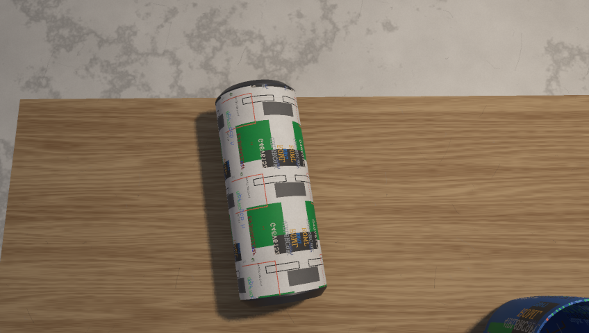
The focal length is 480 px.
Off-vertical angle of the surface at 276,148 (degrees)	69°
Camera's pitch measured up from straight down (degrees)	12°
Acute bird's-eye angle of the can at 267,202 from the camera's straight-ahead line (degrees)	4°
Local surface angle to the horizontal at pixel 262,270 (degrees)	20°
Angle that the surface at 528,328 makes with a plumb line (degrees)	0°
